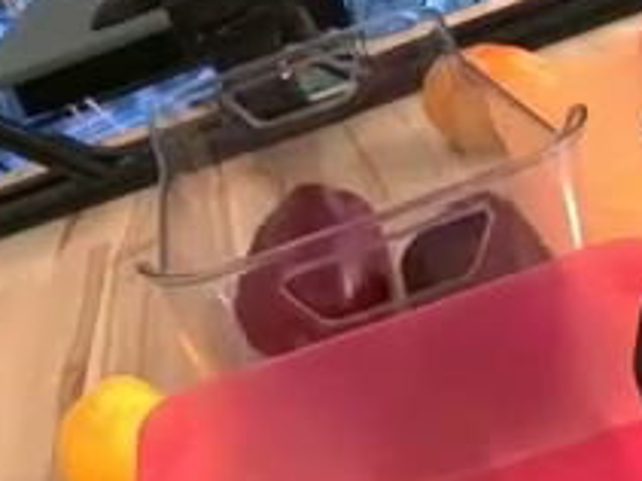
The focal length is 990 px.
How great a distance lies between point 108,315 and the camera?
0.582 metres

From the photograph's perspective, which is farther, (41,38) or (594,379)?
(41,38)

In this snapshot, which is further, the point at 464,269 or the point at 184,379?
the point at 184,379

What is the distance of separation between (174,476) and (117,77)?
2.569 feet

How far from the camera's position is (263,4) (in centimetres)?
70.9

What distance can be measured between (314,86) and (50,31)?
2.442 ft

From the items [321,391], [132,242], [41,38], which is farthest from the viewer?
[41,38]

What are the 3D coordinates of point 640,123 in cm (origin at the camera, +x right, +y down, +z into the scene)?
(16.2, -6.1, 52.2)

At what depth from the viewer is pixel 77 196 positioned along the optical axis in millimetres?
764

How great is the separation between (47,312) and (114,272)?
50mm

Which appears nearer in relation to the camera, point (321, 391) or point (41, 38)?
point (321, 391)

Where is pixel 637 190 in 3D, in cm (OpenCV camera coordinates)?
(15.8, -2.6, 51.8)

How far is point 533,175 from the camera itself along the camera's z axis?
1.130 ft

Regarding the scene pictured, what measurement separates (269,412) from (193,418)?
0.086 feet

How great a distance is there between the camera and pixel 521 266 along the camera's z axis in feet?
1.182

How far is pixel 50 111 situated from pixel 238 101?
581mm

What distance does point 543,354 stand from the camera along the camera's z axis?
0.347m

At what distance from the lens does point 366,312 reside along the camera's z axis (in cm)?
35.8

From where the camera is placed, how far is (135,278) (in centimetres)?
62.0

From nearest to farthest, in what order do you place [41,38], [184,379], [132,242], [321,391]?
[321,391], [184,379], [132,242], [41,38]

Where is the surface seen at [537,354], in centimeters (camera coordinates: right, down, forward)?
(7.2, 3.8, 34.7)

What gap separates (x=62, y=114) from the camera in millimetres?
1079

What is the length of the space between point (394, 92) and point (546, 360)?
0.246 metres
